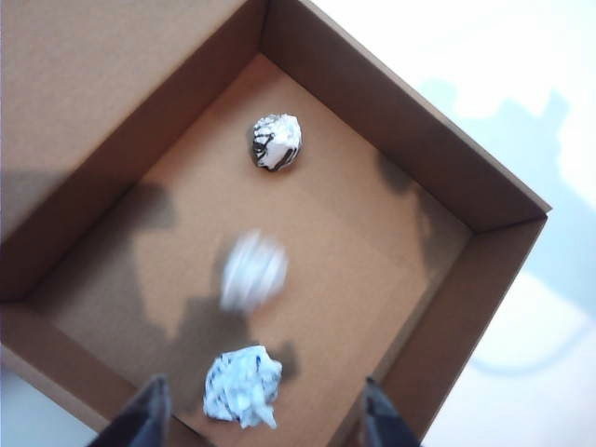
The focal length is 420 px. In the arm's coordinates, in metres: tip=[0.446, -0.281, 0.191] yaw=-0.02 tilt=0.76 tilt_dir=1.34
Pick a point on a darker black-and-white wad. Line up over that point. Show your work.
Darker black-and-white wad: pixel (277, 142)
Spot straight below the gripper: (235, 352)
Error right in the image ≈ 0.014 m
Error up in the image ≈ 0.112 m
Image right, in the arm's axes = (cos(yaw), sin(yaw)) = (cos(-0.02), sin(-0.02)) = (1.000, -0.020)
Image up, in the arm's axes = (-sin(yaw), cos(yaw)) = (0.020, 1.000)
Move = error right × image right + error up × image up = 0.014 × (1.000, -0.020) + 0.112 × (0.020, 1.000) = (0.016, 0.112) m
Target = tip + move = (0.446, -0.281) + (0.016, 0.112) = (0.462, -0.169) m
Distance to move = √(0.016² + 0.112²) = 0.113 m
Already lined up (within 0.02 m)? 0.113 ≥ 0.02, so no
